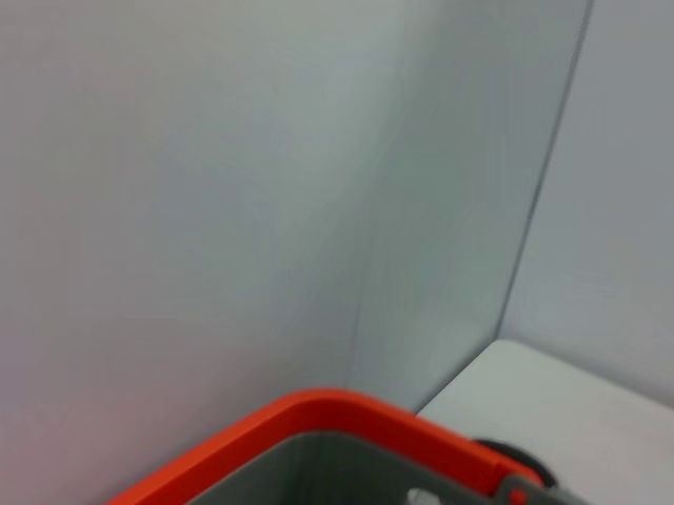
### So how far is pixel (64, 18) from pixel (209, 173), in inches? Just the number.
3.7

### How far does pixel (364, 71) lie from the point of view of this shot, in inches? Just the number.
14.5

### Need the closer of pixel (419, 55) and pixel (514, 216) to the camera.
pixel (419, 55)

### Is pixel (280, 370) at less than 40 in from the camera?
yes

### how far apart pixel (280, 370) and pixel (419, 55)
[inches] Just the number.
8.6

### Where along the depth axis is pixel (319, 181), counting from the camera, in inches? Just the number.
14.5

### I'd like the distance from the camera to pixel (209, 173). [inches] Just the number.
11.5

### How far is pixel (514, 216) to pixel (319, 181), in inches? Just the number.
15.1

